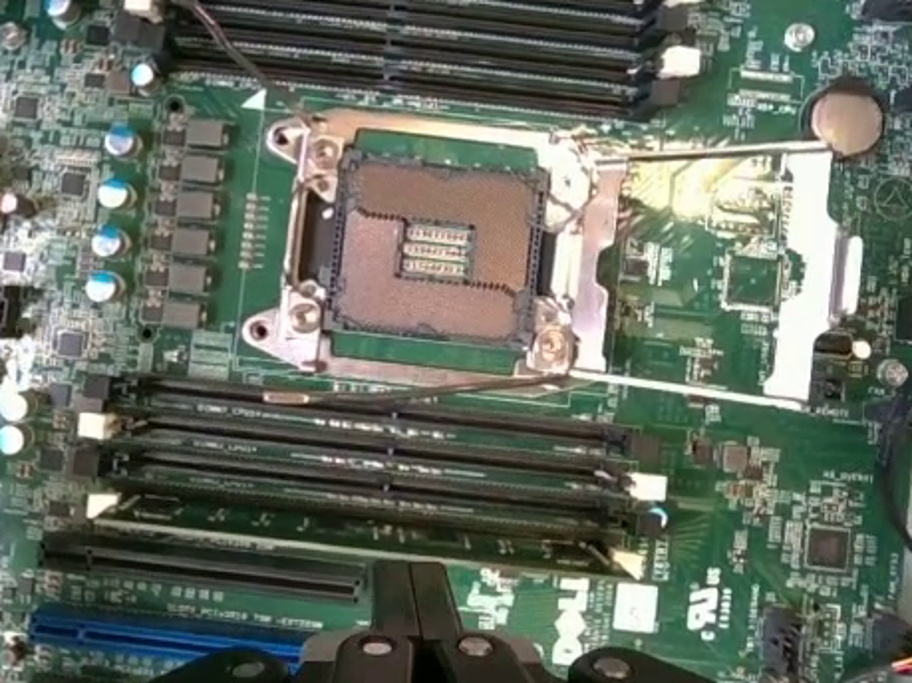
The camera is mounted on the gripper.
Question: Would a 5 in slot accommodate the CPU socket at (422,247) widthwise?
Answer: yes

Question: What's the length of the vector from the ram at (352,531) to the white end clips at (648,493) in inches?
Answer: 3.1 in

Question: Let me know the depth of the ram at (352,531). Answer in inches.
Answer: 8.2 in

